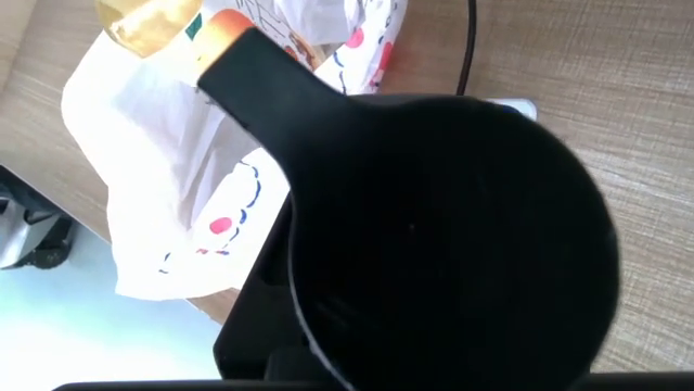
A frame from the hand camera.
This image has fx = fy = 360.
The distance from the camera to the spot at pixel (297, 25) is 26.6 cm.
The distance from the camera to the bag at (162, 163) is 31.1 cm.
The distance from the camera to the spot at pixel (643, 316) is 17.4 cm.
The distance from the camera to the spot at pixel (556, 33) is 22.1 cm.
